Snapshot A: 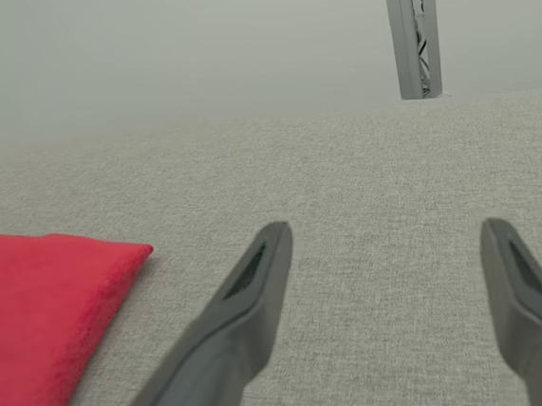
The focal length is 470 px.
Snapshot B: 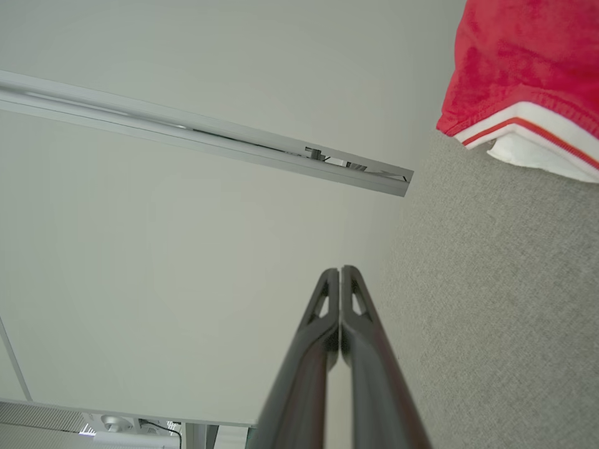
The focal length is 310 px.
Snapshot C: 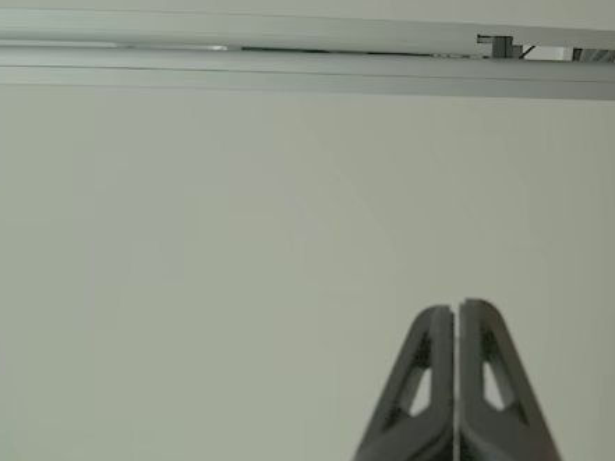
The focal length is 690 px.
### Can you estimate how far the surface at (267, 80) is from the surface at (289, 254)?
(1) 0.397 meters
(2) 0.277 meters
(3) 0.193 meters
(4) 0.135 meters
(3)

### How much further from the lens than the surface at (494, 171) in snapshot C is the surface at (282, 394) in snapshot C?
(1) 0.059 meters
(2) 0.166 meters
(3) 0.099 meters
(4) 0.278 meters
(2)

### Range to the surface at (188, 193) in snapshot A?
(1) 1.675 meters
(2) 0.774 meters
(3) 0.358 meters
(3)

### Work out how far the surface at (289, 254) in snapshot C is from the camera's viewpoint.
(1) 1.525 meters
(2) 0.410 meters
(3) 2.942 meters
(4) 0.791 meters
(4)

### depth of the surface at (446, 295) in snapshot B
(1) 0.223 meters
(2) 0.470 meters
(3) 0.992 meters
(1)

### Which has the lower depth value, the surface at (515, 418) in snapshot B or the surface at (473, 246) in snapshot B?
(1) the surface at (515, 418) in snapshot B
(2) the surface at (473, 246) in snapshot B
(1)

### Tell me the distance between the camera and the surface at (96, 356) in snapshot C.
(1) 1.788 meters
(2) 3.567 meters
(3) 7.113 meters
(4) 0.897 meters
(4)

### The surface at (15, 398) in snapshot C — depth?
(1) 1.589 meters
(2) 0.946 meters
(2)

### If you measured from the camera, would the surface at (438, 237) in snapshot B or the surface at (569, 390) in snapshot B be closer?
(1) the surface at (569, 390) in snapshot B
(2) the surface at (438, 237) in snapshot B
(1)

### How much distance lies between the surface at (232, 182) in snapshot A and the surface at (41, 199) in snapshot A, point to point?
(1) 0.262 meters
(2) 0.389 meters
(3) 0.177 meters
(3)

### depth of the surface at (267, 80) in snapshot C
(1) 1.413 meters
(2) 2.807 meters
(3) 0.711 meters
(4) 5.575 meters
(3)

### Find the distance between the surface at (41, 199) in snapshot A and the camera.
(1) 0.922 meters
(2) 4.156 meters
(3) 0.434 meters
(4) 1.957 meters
(3)

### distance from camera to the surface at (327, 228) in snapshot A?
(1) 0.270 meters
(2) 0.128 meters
(1)

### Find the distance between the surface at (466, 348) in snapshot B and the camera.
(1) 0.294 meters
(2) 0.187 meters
(2)

